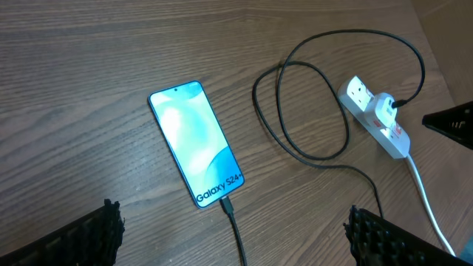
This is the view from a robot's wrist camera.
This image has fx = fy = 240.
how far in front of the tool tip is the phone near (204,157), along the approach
20 centimeters
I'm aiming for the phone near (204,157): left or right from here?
Left
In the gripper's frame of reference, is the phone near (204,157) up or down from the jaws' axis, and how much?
9 centimeters down
